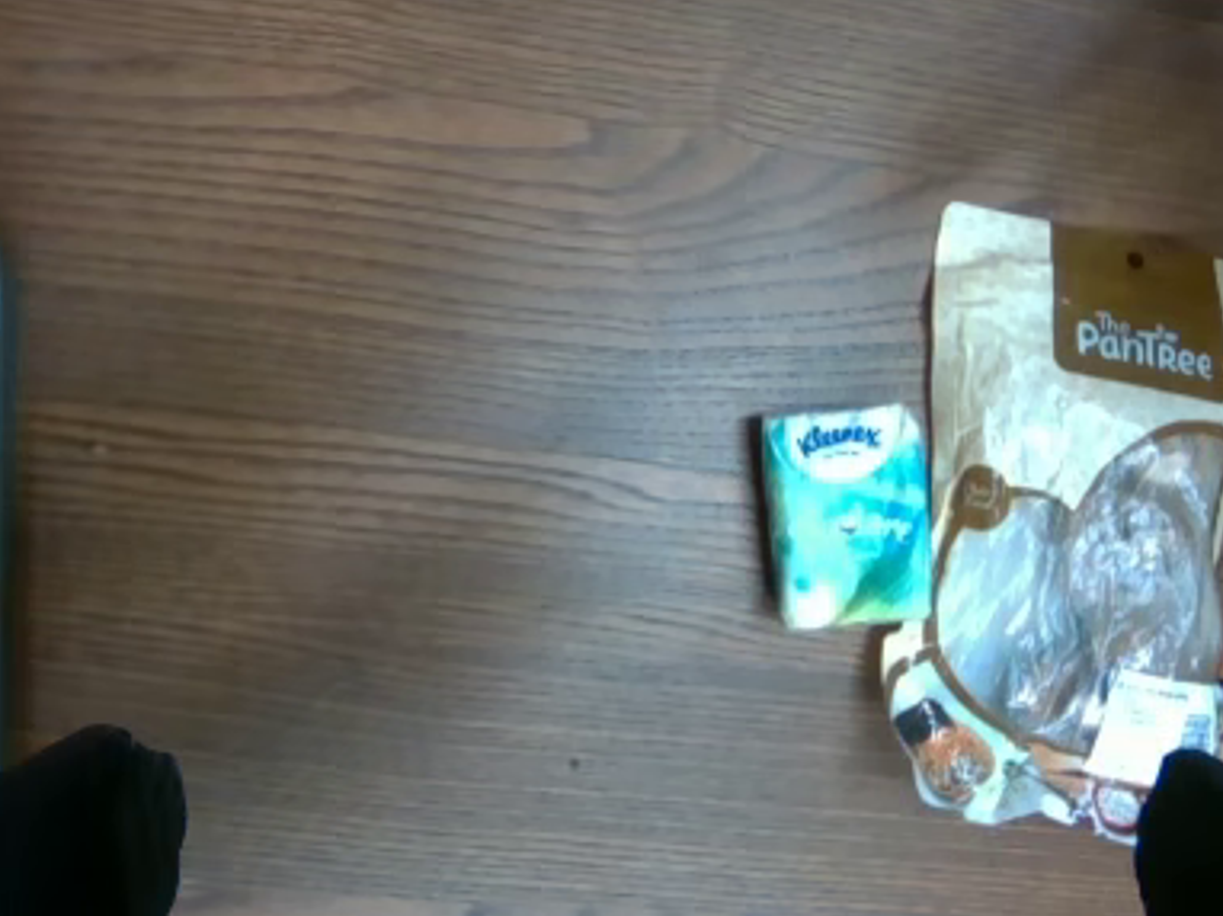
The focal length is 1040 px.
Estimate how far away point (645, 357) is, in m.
0.384
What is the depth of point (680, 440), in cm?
38.5
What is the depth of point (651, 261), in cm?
38.5
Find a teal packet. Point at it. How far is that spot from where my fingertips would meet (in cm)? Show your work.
Where the fingertips would meet: at (640, 790), depth ≈ 9.5 cm
Teal packet: at (846, 456), depth ≈ 36.0 cm
Forward = object depth - fingertip depth = 36.0 - 9.5 = 26.5 cm
Right of the fingertips ≈ 6.9 cm
Down from the fingertips ≈ -2.2 cm
Total distance = √(forward² + right² + down²) = √(26.5² + 6.9² + (-2.2)²) = 27.5 cm
